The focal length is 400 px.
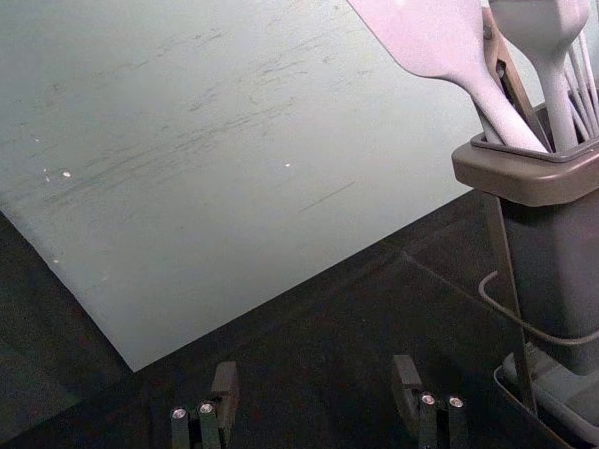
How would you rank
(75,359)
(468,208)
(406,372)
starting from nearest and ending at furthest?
(406,372) → (468,208) → (75,359)

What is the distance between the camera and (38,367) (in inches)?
24.04

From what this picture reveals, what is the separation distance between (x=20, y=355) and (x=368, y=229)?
0.64m

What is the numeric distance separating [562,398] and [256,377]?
280mm

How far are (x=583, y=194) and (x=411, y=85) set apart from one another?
1.995 feet

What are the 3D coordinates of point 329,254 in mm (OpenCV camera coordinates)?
(62, 62, 817)

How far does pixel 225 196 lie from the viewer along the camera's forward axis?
0.70 metres

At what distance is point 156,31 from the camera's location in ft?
1.91

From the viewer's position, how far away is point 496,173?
0.22 m

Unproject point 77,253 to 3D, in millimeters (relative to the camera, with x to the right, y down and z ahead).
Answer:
(-371, 48, 656)

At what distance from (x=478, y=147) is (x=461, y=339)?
0.23 m

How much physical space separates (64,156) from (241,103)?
11.33 inches

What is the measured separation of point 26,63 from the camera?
0.55 metres

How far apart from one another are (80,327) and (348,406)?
1.636 feet

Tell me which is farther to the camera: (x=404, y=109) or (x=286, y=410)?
(x=404, y=109)

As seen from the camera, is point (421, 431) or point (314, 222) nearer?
point (421, 431)

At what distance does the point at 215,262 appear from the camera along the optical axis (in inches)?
29.18

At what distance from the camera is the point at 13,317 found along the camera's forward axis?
58.0cm

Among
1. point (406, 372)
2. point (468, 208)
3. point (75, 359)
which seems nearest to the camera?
point (406, 372)

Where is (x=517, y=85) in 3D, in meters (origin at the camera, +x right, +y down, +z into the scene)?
(0.127, -0.081, 0.225)

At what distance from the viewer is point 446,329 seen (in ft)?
1.32

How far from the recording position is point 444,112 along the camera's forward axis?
79.5cm

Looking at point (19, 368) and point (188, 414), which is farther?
point (19, 368)
